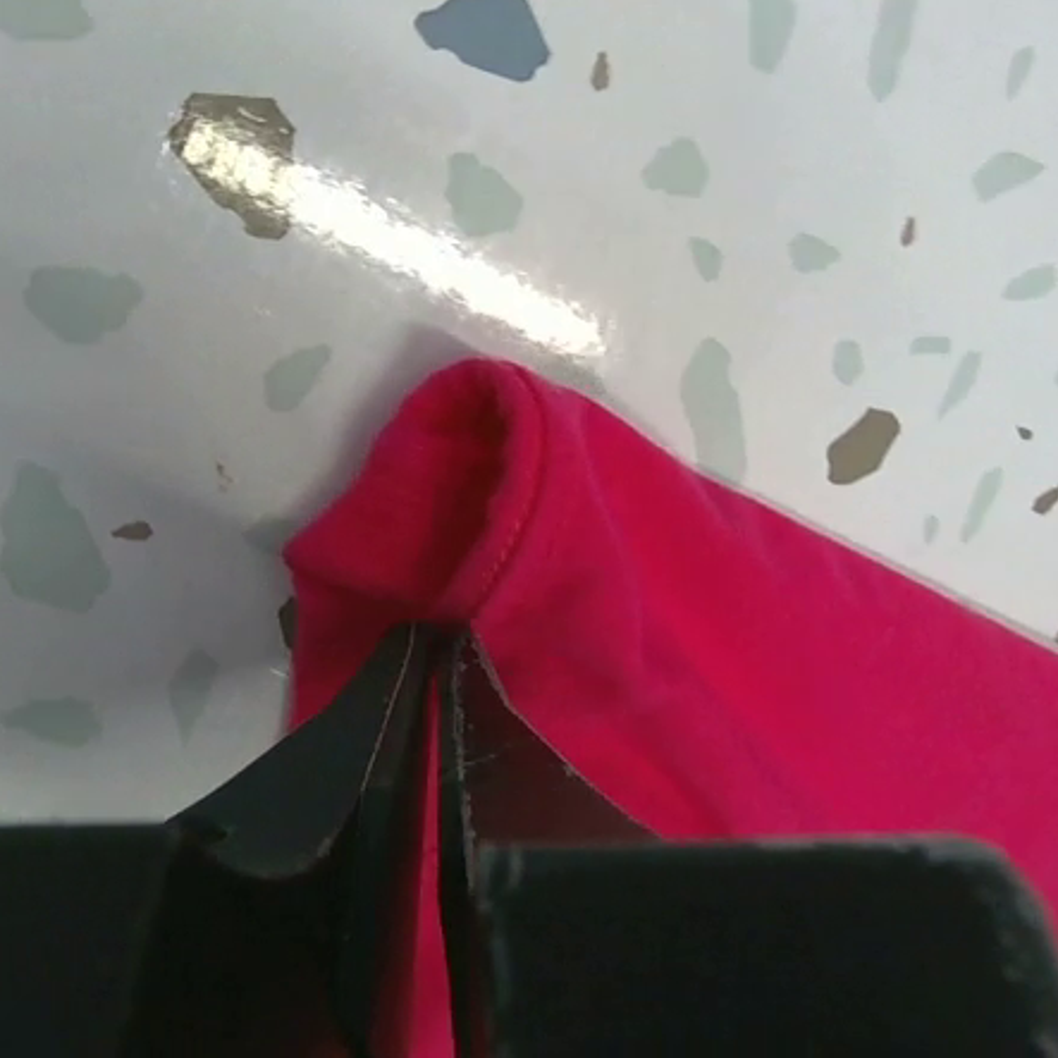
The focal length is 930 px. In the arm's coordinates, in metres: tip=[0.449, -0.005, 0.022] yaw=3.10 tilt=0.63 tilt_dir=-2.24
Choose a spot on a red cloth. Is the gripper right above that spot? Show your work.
Red cloth: pixel (739, 674)
Going straight down, the gripper lands at: (415, 622)
Gap right in the picture ≈ 0.070 m
Gap up in the picture ≈ -0.026 m
Picture right, in the arm's axes = (cos(yaw), sin(yaw)) = (cos(3.10), sin(3.10)) = (-0.999, 0.042)
Picture up, in the arm's axes = (-sin(yaw), cos(yaw)) = (-0.042, -0.999)
Move = gap right · picture right + gap up · picture up = 0.070 · (-0.999, 0.042) + (-0.026) · (-0.042, -0.999) = (-0.069, 0.029) m
Target = tip + move = (0.449, -0.005) + (-0.069, 0.029) = (0.380, 0.024) m
Distance to move = √((-0.069)² + 0.029²) = 0.075 m
Lined up (within 0.02 m)? 0.075 ≥ 0.02, so no
